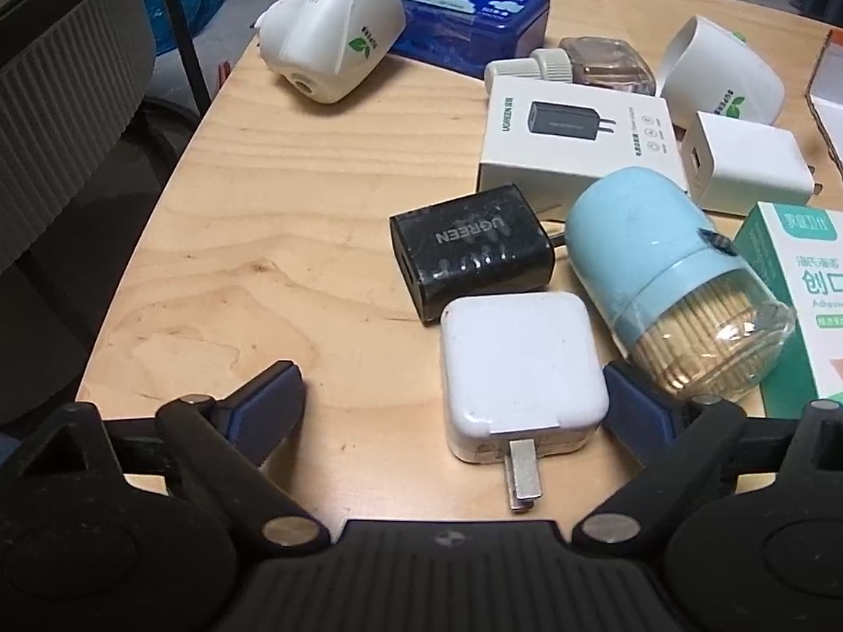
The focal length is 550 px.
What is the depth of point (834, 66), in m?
0.257
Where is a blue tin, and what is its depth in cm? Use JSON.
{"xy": [465, 22], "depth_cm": 24.1}
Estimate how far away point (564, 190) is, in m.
0.188
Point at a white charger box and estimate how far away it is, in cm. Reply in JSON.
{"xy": [740, 164], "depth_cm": 18.9}
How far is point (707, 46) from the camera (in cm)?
20.2
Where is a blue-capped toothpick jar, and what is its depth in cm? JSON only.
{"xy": [683, 305], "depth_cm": 12.8}
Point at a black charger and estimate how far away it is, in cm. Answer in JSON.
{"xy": [485, 242], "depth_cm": 16.7}
